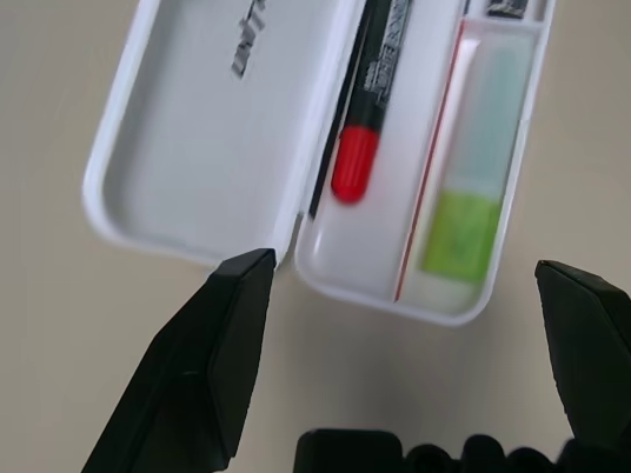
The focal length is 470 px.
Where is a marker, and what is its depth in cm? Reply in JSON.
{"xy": [399, 7], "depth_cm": 21.5}
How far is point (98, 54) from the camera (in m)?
0.263
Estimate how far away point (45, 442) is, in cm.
22.7
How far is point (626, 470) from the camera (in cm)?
6.2
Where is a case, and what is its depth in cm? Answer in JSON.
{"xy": [218, 122], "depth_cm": 17.3}
